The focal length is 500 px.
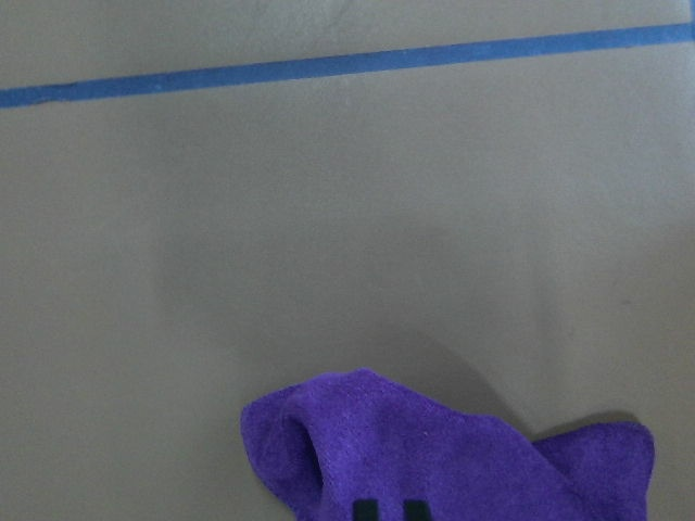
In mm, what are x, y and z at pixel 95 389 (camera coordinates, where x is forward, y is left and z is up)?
(248, 125, -64)

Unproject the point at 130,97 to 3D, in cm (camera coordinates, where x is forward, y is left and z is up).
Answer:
(25.4, 11.0, 8.2)

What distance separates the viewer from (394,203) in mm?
257

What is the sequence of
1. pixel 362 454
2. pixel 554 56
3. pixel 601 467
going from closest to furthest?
1. pixel 362 454
2. pixel 601 467
3. pixel 554 56

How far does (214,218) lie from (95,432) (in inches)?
4.74

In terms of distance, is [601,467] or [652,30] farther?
[652,30]

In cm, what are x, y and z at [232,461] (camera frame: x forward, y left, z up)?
(24.9, 5.7, -10.1)

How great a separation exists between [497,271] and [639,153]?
0.098 meters

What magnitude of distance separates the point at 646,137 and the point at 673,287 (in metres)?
0.080

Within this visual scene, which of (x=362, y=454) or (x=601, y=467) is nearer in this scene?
(x=362, y=454)

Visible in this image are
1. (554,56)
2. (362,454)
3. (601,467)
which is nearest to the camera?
(362,454)

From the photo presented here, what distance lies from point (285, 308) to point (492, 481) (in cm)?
12.2

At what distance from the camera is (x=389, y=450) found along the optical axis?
199mm

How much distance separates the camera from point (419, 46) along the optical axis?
26.1 cm

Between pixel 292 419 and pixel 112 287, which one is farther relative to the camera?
pixel 112 287

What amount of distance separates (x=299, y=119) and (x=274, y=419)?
147mm

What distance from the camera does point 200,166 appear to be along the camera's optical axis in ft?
0.833

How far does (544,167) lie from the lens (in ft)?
0.856

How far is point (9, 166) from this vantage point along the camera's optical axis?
25.0 cm

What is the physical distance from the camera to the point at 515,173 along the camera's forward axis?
0.854ft

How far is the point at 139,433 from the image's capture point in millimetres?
248

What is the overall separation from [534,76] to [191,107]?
178 millimetres

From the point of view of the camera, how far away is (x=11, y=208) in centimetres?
24.9
